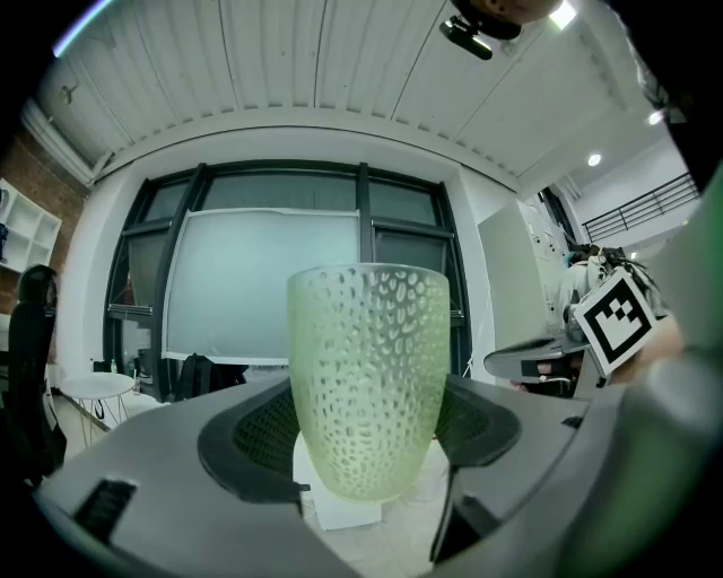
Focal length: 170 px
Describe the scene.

A fisheye view shows a translucent pale green cup with a dimpled pattern held between the gripper's jaws. Behind it is an indoor room with a large dark-framed window, a white ceiling and a small round white table. A black-and-white square marker is on the right, and a black chair is on the left.

Estimate the camera's range to the spot at (214, 280). Answer in a sentence.

The scene depth at the spot at (214, 280) is 3.4 feet.

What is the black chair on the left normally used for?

It is normally used for sitting on.

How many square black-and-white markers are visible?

There is one square black-and-white marker visible.

Which one's further back, the spot at (399, 237) or the pale green dimpled cup at (368, 378)? Answer in a sentence.

Seen from the camera, of the spot at (399, 237) and the pale green dimpled cup at (368, 378) the further one is the spot at (399, 237).

the spot at (292, 176) further than 9.8 feet from cam

No

